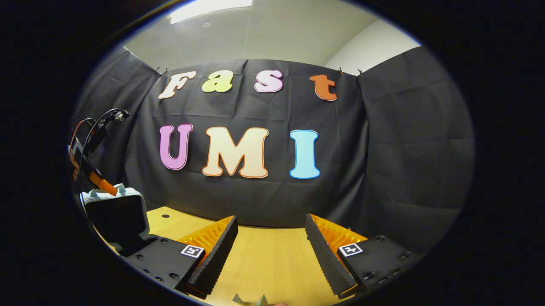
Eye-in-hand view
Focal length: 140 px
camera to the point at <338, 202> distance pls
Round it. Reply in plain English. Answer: That's 74cm.
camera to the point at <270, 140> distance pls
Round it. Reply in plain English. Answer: That's 73cm.
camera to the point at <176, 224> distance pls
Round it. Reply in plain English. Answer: That's 52cm.
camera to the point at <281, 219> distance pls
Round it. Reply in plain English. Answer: That's 69cm.
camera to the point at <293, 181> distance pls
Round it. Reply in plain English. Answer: That's 71cm.
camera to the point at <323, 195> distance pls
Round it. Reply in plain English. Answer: That's 71cm.
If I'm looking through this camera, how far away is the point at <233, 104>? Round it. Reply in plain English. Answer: Its depth is about 73cm.
